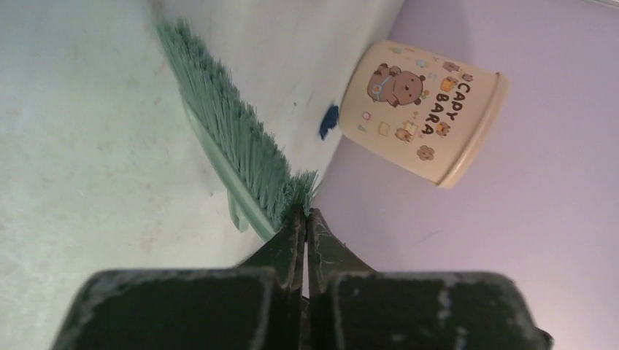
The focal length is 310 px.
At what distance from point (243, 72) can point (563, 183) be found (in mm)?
726

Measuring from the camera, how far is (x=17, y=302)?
0.163 m

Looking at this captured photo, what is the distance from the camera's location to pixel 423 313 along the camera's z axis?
0.031 m

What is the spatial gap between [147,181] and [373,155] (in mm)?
620

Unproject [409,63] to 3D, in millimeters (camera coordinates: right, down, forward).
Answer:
(172, -196, 545)

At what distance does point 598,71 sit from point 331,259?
2.715 ft

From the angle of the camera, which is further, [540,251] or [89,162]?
[540,251]

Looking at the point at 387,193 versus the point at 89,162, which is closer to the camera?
the point at 89,162

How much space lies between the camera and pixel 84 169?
162mm

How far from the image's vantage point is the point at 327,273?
0.072 metres

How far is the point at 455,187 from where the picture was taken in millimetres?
724

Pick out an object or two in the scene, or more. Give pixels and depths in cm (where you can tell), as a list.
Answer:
- cream paper cup (420, 109): 52.7 cm
- teal-green hand brush (233, 138)

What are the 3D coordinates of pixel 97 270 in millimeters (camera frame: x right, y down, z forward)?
(-142, 63, 206)

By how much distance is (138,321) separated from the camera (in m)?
0.031

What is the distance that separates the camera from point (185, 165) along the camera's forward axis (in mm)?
240

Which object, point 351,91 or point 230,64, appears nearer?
point 230,64

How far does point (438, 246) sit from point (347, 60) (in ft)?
1.621

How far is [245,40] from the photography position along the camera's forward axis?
0.779 ft
